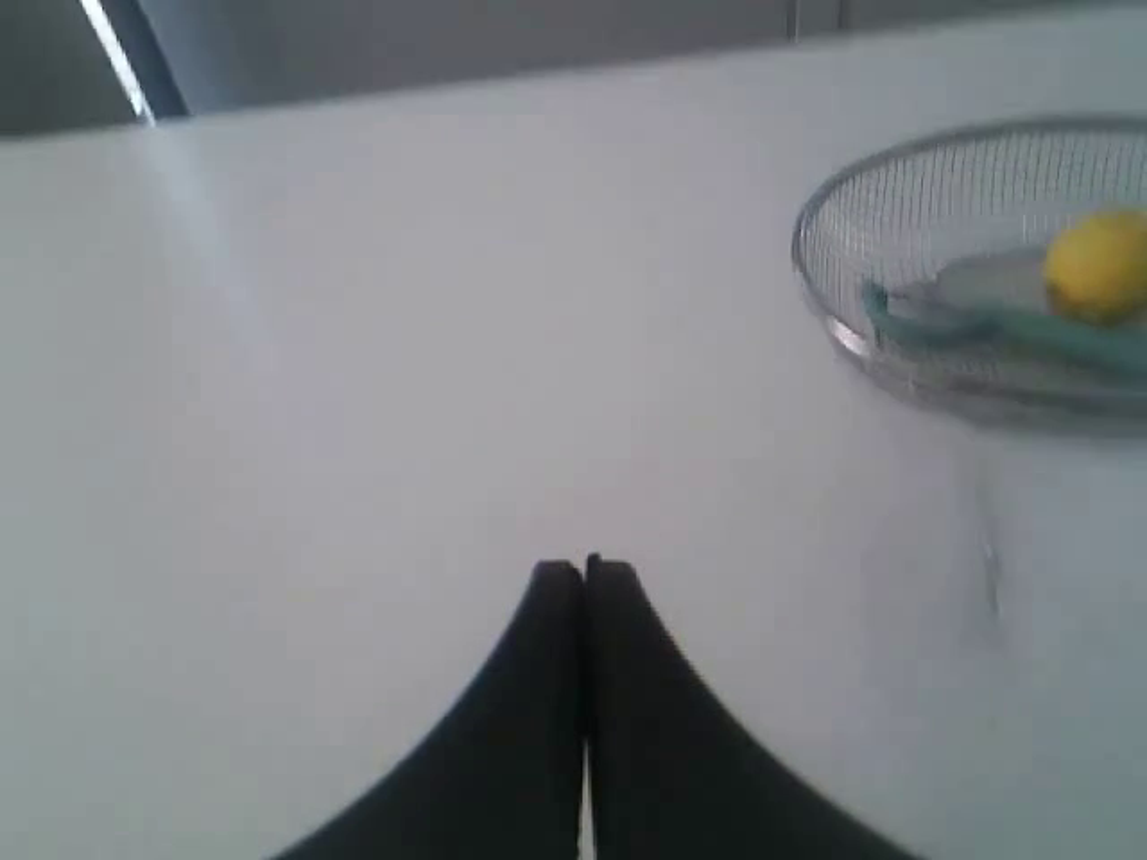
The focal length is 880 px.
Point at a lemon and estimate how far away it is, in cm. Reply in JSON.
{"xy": [1101, 264], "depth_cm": 45.7}
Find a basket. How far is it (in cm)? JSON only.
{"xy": [814, 294], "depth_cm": 46.7}
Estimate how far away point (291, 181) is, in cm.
72.1
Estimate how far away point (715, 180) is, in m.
0.655
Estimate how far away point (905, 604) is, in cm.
39.2
